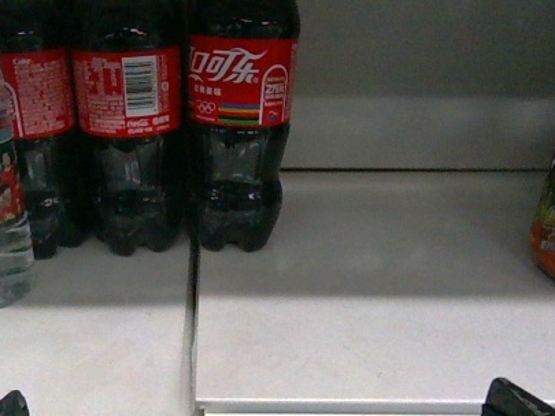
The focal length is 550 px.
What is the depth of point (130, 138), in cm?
38.9
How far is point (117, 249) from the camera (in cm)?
44.3
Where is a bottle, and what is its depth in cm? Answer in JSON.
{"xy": [243, 15], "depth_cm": 35.5}
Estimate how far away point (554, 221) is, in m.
0.384
